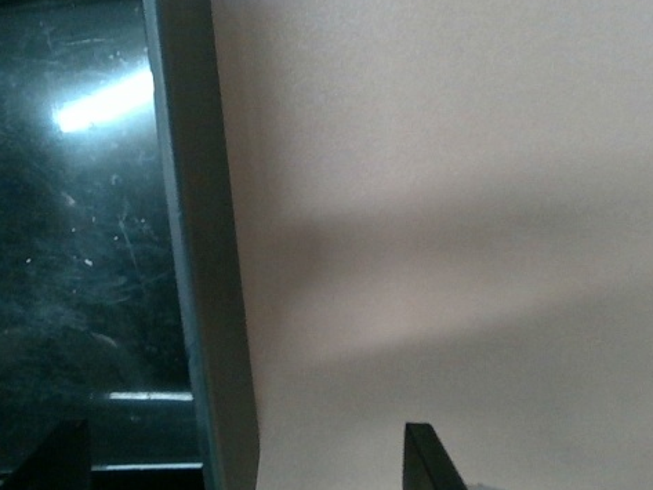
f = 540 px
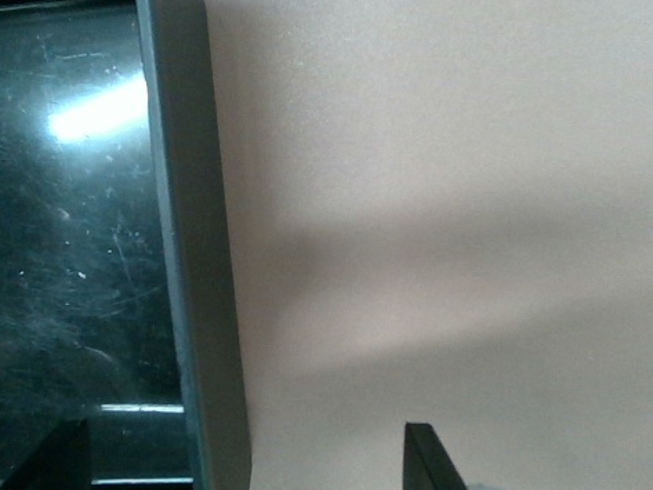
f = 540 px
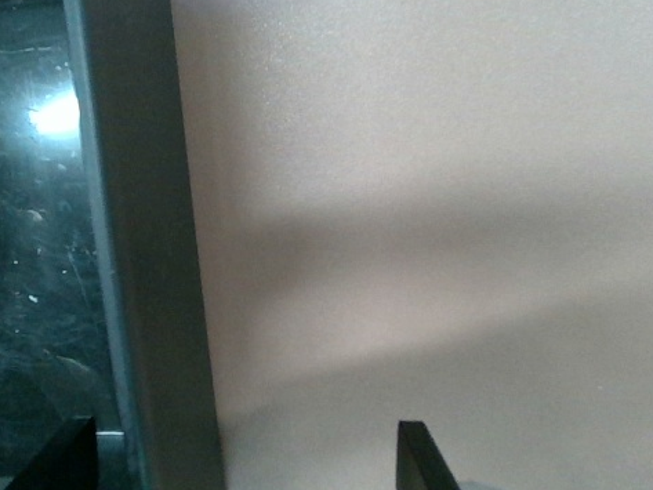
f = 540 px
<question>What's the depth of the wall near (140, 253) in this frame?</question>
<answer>11.7 cm.</answer>
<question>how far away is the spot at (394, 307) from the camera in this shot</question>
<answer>21.2 cm.</answer>
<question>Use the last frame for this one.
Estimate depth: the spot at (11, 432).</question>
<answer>21.8 cm.</answer>
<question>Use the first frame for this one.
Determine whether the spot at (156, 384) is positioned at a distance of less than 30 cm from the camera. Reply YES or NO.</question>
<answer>YES.</answer>
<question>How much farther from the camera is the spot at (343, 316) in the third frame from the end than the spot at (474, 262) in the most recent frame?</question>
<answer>3.1 cm.</answer>
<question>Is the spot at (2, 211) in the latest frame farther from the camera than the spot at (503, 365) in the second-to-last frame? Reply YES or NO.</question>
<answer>NO.</answer>
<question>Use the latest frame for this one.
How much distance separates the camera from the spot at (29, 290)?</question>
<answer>20.8 cm.</answer>
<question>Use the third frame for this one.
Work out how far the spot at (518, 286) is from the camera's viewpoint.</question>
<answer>21.1 cm.</answer>
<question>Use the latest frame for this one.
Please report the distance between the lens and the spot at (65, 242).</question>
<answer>20.5 cm.</answer>
